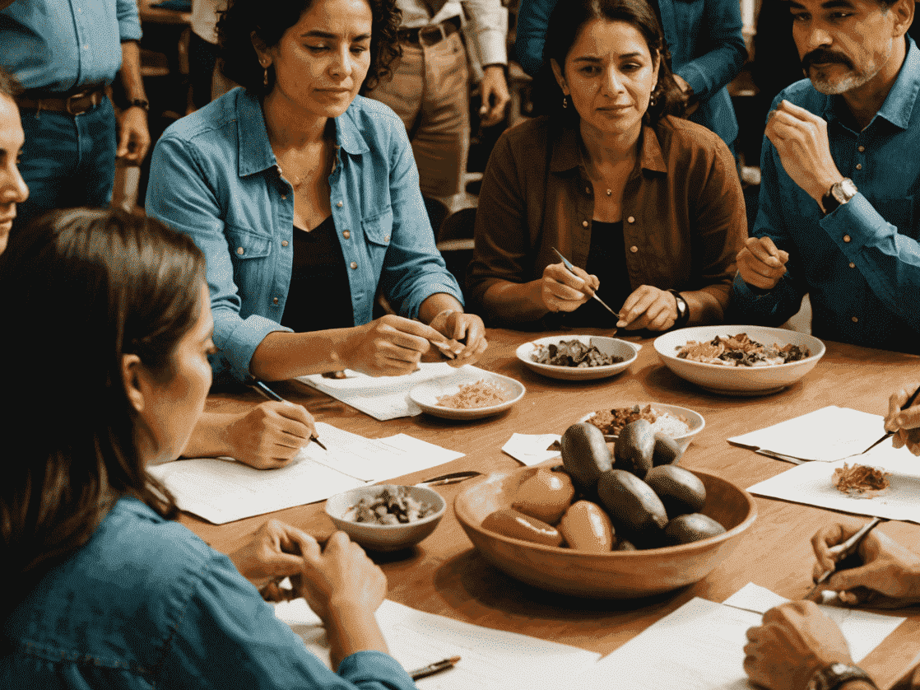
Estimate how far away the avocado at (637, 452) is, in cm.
165.1
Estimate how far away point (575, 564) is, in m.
1.491
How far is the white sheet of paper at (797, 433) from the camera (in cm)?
201.6
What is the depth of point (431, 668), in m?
1.395
